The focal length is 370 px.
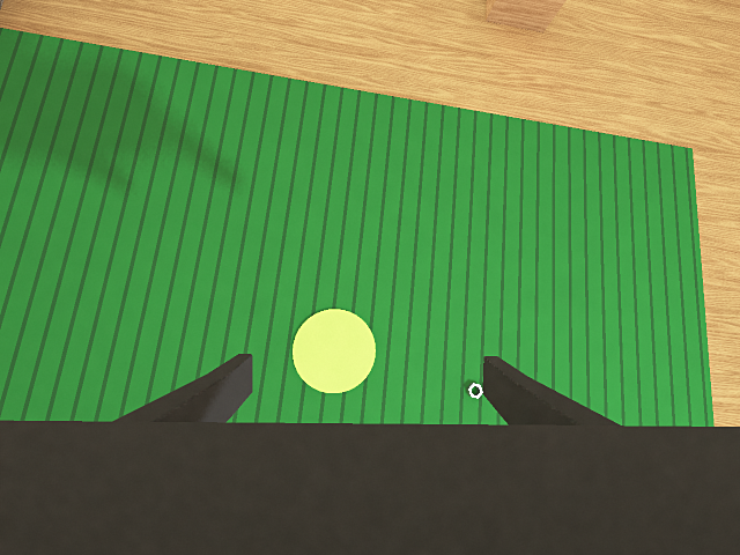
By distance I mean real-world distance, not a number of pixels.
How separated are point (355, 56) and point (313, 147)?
1.185m

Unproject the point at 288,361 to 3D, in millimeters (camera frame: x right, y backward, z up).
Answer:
(-96, -435, -99)

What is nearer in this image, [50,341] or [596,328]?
[50,341]

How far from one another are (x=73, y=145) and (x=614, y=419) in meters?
0.759

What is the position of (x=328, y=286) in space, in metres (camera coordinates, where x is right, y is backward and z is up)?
(-0.051, -0.457, -0.011)

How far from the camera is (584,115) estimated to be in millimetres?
1530

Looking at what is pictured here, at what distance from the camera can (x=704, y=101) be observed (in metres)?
1.624

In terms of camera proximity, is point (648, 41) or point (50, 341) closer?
point (50, 341)

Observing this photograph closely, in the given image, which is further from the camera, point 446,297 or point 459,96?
point 459,96

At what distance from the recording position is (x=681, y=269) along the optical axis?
0.524m

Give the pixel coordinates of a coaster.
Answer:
(333,350)

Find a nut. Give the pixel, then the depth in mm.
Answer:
(470, 390), 447 mm

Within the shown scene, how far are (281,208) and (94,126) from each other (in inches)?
9.88

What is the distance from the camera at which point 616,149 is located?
547 mm

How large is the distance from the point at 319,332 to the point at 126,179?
0.988 ft

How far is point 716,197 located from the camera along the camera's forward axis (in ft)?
5.045

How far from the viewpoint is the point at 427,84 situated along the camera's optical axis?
1462 millimetres

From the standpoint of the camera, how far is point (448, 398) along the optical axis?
1.476 ft

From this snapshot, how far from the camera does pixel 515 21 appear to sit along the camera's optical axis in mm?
1537
